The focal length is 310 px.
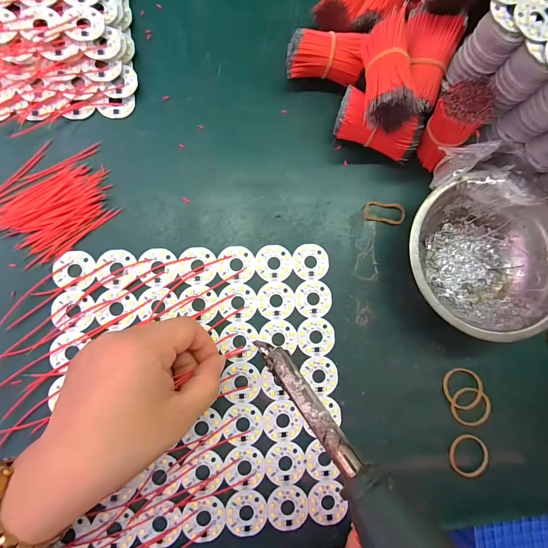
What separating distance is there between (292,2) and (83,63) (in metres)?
0.196

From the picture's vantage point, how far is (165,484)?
0.228 m

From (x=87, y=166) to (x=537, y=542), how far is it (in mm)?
1140

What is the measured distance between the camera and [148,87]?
26.7cm

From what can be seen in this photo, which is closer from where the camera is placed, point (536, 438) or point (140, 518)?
point (140, 518)

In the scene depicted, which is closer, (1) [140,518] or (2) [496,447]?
(1) [140,518]

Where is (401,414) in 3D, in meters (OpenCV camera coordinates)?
(0.104, 0.114, 0.256)

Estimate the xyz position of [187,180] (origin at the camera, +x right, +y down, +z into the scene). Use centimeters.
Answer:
(-7.2, -7.8, 26.2)

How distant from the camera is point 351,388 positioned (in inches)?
9.96

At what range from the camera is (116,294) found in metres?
0.242

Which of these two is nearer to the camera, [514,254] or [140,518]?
[140,518]

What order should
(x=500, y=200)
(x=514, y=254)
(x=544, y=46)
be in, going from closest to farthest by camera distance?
(x=544, y=46) → (x=500, y=200) → (x=514, y=254)

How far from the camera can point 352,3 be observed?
26.6 centimetres

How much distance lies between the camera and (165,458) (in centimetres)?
23.1

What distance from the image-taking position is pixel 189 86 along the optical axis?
273 mm

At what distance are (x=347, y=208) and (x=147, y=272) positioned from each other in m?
0.175

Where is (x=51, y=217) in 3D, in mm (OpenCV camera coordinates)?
(-171, -43, 241)

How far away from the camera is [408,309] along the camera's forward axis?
26.5 centimetres

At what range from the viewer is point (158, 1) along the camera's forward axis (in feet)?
0.914

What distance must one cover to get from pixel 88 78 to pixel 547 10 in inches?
13.03

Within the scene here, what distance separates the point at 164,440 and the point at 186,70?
0.289 meters

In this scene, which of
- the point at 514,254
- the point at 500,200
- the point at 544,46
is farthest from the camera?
the point at 514,254

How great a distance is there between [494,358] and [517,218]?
12.0cm
